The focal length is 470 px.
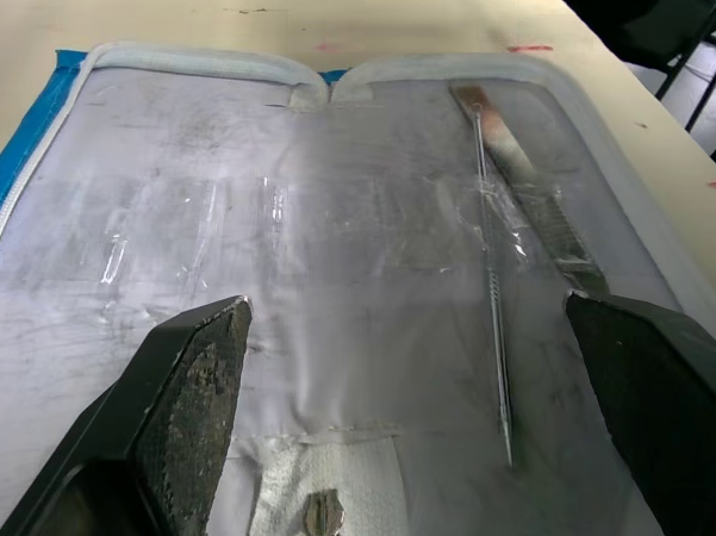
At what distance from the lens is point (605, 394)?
8.3cm

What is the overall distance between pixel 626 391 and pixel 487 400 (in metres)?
0.03

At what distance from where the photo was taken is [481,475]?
9.0 centimetres

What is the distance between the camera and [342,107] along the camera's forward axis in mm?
164

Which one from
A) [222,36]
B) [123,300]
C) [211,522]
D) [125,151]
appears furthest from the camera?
[222,36]

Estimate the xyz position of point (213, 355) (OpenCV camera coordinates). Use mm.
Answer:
(-24, 15, 80)

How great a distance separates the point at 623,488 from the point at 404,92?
0.448 ft

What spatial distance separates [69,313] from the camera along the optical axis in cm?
11.1

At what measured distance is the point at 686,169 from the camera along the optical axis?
0.15 metres

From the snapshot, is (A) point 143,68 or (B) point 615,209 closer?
(B) point 615,209

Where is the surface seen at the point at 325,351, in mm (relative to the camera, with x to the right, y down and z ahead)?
(-7, 19, 107)

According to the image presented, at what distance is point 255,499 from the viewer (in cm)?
8.8

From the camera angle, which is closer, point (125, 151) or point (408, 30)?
point (125, 151)

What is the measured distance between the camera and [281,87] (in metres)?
0.17

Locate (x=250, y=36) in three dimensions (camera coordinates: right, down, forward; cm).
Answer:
(-4.9, -10.7, 21.7)

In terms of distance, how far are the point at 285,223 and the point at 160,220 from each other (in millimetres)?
34

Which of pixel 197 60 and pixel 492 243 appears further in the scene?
pixel 197 60

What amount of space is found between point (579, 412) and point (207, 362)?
74 mm

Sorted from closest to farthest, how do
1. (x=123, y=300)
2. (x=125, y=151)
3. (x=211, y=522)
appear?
(x=211, y=522)
(x=123, y=300)
(x=125, y=151)

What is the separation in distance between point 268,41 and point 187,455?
0.646 ft

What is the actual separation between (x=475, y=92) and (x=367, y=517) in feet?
0.47

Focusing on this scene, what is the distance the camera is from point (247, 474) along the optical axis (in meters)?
0.09

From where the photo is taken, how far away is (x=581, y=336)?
91mm
